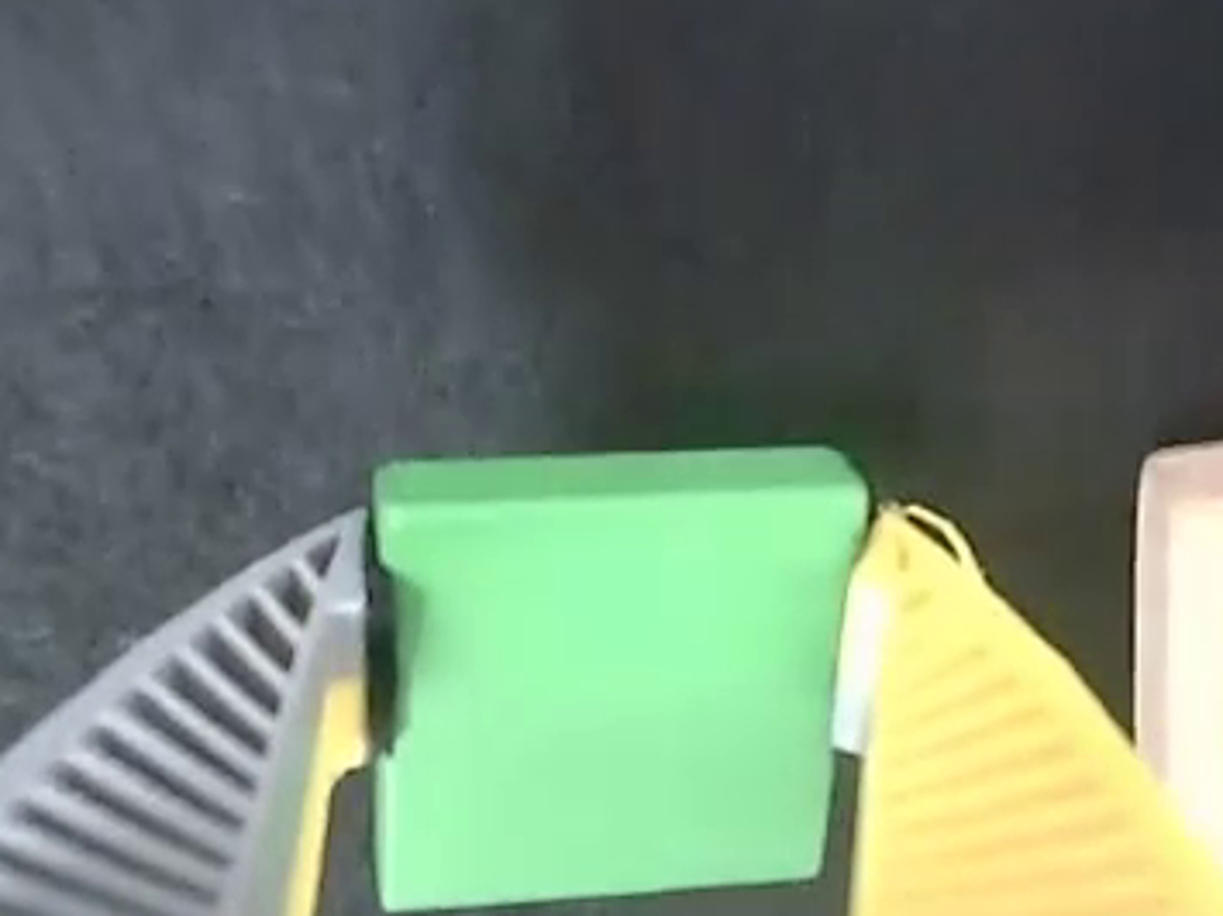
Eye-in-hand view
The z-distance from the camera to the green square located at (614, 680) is 5 in.
